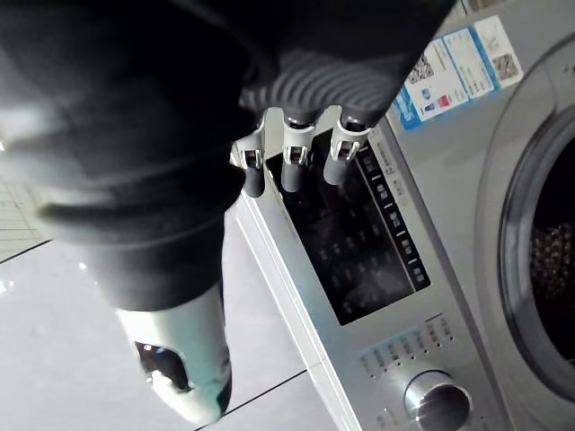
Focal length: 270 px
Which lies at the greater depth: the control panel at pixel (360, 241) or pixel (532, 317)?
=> Pixel (532, 317).
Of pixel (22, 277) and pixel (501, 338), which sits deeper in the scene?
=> Pixel (22, 277).
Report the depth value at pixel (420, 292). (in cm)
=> 26.5 cm.
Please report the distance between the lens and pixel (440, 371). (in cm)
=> 26.4 cm.
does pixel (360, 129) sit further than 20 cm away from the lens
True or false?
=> False.
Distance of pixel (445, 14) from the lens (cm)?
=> 6.3 cm.
